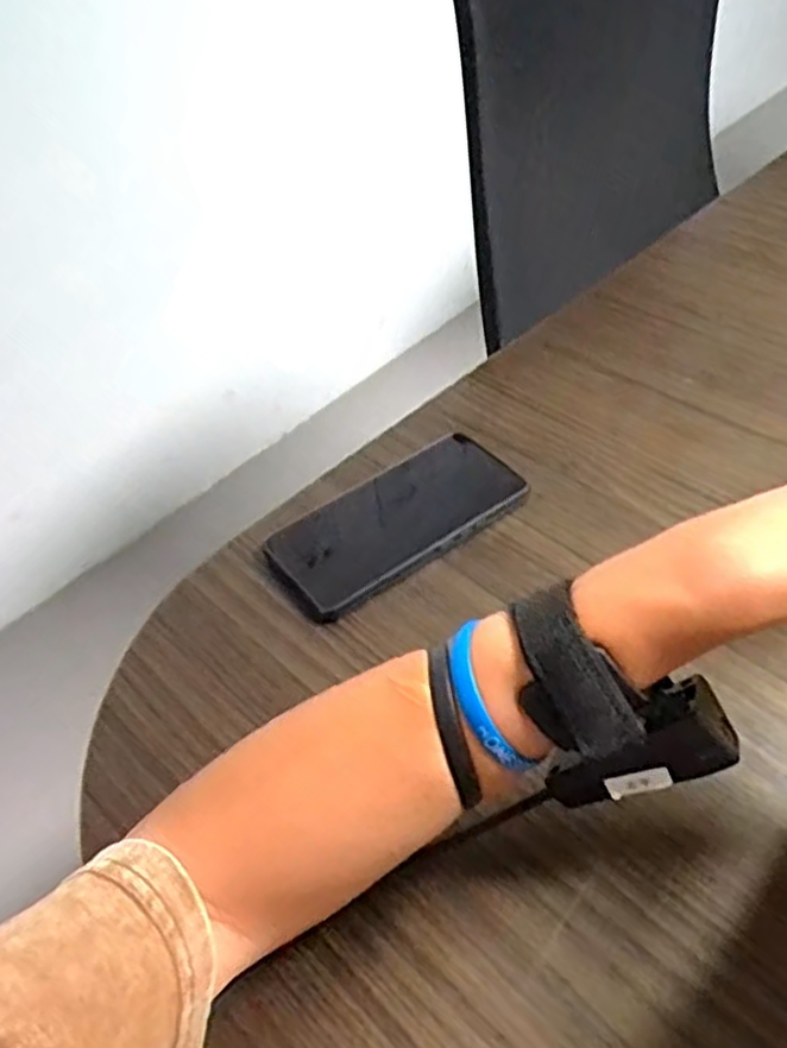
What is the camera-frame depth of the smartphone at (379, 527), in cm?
51.5
